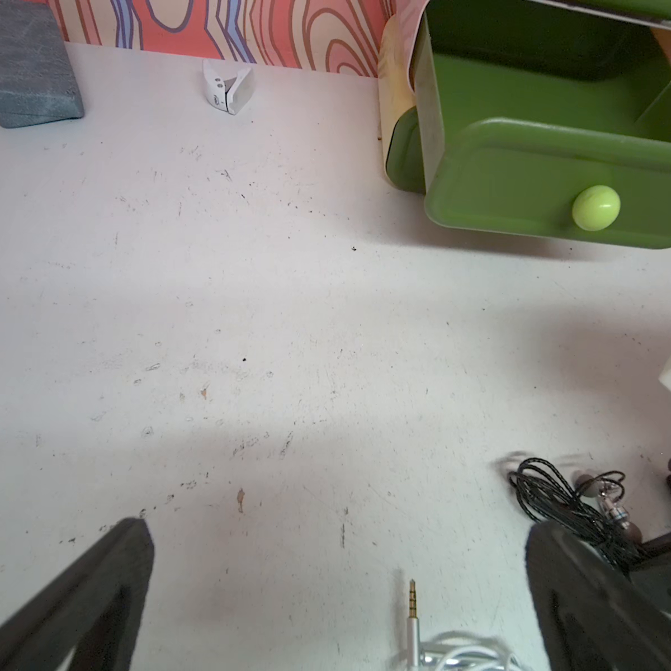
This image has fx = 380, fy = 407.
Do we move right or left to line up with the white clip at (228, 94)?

Left.

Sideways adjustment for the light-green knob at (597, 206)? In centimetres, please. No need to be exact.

Right by 14 cm.

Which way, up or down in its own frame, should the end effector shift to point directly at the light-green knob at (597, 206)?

Up.

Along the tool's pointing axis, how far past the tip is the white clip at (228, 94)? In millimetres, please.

371 mm.

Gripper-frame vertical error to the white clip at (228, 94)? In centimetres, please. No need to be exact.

Up by 12 cm.

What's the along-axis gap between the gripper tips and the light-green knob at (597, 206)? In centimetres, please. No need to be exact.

16 cm.

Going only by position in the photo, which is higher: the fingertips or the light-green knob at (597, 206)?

The light-green knob at (597, 206).

